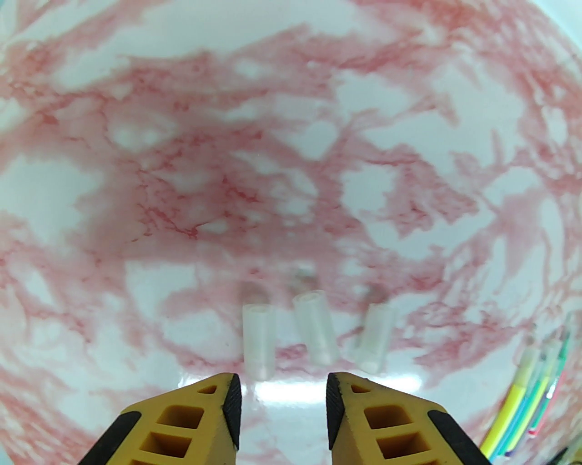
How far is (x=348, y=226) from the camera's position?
0.148m

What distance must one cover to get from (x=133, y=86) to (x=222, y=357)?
146 millimetres

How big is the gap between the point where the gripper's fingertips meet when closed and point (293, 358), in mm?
62

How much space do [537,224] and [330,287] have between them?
0.172 m

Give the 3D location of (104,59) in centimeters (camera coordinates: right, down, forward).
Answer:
(-9.7, -9.6, 12.4)

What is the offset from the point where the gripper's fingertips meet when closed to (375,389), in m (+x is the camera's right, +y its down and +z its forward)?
(0.031, -0.002, -0.017)

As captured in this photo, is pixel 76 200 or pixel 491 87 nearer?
pixel 76 200

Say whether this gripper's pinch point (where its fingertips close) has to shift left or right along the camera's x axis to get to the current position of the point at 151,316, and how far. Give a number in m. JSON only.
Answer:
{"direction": "left", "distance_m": 0.060}

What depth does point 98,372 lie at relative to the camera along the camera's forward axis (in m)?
0.138

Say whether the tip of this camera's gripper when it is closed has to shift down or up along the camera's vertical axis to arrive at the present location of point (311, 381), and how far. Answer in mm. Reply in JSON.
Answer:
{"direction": "down", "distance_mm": 34}

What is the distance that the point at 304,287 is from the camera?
14.8 cm

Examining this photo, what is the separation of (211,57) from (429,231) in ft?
0.480

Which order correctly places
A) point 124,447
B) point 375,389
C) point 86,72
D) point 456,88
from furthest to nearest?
1. point 456,88
2. point 86,72
3. point 375,389
4. point 124,447

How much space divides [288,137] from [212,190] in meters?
0.044

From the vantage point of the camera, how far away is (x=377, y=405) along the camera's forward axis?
0.223ft

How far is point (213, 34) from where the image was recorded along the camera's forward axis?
13.1 centimetres

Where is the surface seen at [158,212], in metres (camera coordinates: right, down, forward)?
(-0.058, -0.010, 0.136)

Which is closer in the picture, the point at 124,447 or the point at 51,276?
the point at 124,447

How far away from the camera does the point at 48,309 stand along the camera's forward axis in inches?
5.18

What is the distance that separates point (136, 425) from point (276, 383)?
0.346ft

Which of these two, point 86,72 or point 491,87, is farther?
point 491,87

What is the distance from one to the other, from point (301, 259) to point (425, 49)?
0.484 ft

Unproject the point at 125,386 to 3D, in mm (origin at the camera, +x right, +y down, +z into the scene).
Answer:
(-89, 86, 140)

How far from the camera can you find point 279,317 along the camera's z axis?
0.148 metres

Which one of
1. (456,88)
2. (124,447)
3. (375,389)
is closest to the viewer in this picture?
(124,447)

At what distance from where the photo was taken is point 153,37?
0.127 meters

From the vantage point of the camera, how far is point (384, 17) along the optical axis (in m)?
0.141
